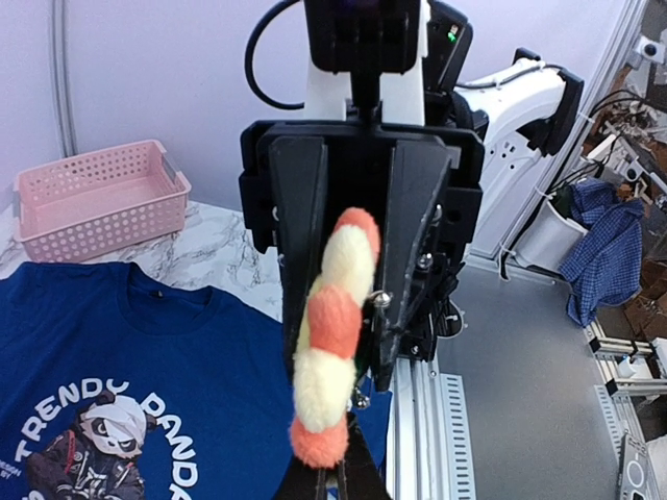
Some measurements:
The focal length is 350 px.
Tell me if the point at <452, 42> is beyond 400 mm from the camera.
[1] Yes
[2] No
2
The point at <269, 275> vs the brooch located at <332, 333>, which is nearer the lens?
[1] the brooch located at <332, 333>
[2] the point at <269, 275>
1
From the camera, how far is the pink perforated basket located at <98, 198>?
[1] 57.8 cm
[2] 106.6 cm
1
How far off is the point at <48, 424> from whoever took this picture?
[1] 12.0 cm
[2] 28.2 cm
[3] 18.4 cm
2
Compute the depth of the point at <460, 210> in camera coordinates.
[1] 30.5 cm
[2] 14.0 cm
2
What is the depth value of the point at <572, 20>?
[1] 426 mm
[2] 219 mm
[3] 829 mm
1
